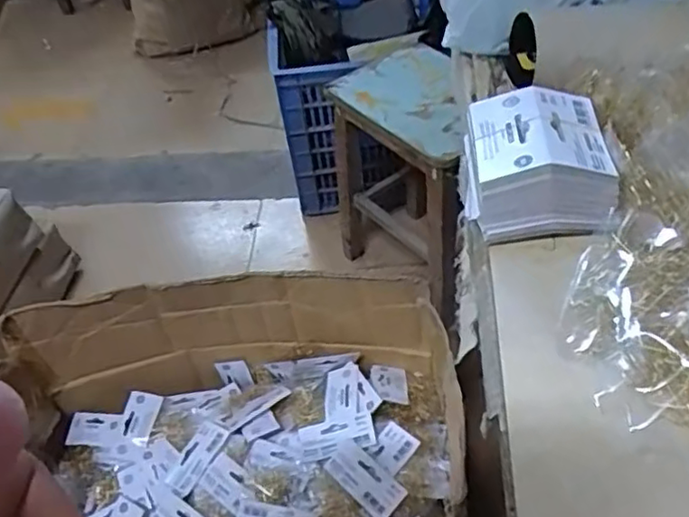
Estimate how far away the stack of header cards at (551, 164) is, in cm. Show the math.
Opposite edges: (534, 85), (534, 238)
Real span ≈ 11.8 cm
Span in pixels = 238 − 85 = 153 px
Focal length ≈ 630 px
Depth = focal length × real span ÷ span in pixels = 630 × 11.8 ÷ 153 = 48.6 cm
